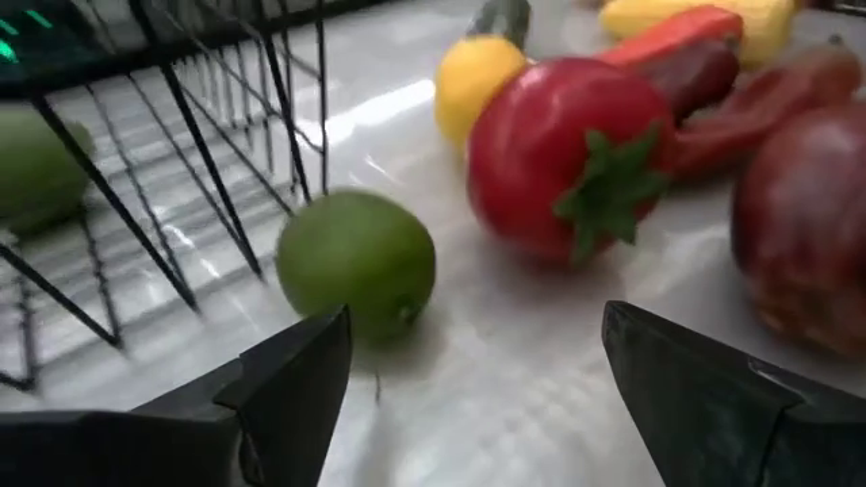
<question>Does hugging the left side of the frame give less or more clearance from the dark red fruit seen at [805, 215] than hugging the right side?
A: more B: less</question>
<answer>A: more</answer>
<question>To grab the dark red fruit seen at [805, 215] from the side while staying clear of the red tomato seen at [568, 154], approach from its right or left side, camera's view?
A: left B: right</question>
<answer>B: right</answer>
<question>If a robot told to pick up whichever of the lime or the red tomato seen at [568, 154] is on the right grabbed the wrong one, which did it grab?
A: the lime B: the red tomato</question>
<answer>A: the lime</answer>
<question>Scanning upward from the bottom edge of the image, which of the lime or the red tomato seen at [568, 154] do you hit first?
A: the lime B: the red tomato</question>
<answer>A: the lime</answer>
